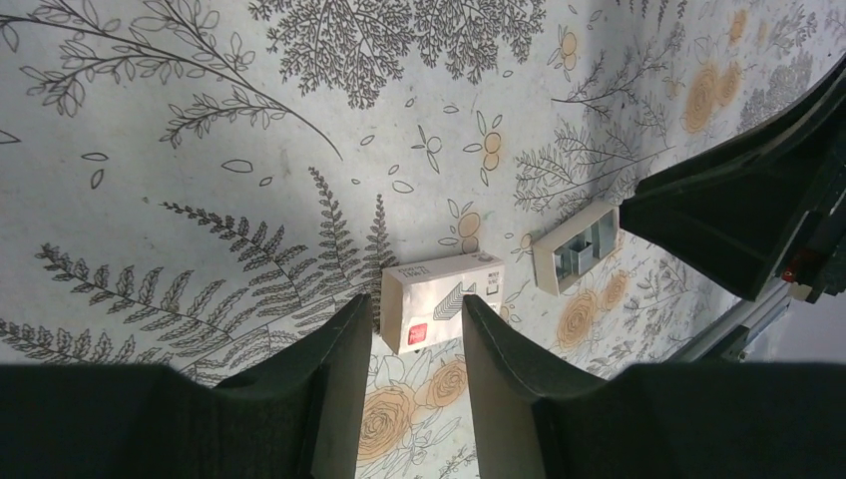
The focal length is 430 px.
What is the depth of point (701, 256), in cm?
21.6
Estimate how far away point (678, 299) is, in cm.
37.3
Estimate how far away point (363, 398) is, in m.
0.120
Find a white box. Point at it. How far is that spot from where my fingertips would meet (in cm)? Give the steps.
Where the fingertips would meet: pixel (418, 298), depth ≈ 14.9 cm
White box: pixel (427, 286), depth ≈ 16.4 cm
Forward = object depth - fingertip depth = 16.4 - 14.9 = 1.5 cm
Right of the fingertips ≈ 0.3 cm
Down from the fingertips ≈ -0.2 cm
Straight-line distance = √(forward² + right² + down²) = √(1.5² + 0.3² + (-0.2)²) = 1.5 cm
